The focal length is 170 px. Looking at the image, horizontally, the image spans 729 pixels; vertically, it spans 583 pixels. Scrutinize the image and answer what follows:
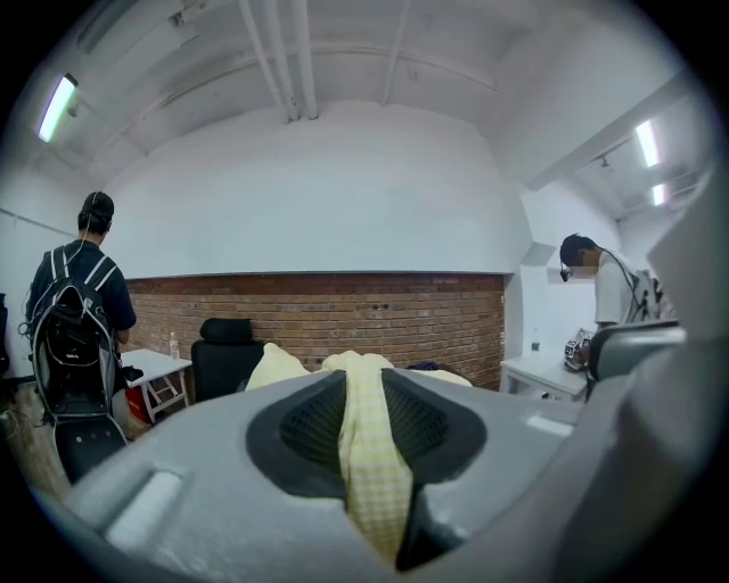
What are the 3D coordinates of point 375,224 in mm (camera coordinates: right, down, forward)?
(69, -416, 1065)

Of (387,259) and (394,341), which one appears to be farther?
(394,341)

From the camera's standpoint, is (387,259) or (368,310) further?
(368,310)

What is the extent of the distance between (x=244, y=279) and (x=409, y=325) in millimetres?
1223

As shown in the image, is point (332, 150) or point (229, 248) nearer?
point (229, 248)

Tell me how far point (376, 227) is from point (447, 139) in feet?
3.919

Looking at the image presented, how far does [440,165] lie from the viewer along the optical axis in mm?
1147

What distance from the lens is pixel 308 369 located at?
42.76 inches

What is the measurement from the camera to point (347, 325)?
3.725 ft

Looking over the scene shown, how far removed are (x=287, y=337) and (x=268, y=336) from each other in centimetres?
14.4

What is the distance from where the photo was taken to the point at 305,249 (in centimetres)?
101.8

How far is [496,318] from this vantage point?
1.244 metres

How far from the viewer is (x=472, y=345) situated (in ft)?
3.961

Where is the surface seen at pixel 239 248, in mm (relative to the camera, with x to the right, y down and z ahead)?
(-826, -269, 977)

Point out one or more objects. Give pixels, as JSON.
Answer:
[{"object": "cloth", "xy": [370, 456]}]

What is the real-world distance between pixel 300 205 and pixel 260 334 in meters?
0.922

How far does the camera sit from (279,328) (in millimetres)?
1092

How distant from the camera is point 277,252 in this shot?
100.0 centimetres
